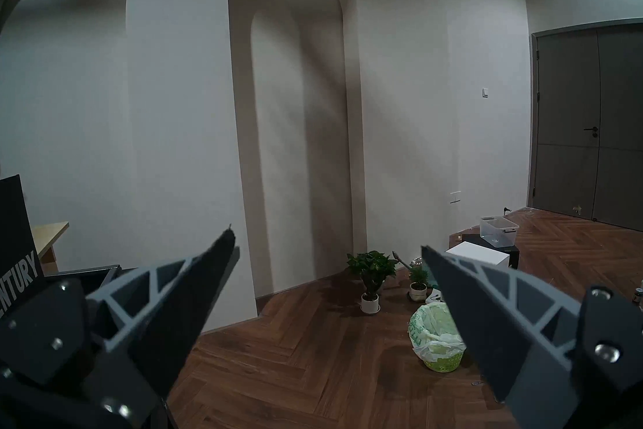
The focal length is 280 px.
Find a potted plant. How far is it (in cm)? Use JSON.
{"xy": [370, 266], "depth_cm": 168.8}
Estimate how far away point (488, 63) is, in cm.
270.5
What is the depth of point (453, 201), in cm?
259.6
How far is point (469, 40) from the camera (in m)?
2.544
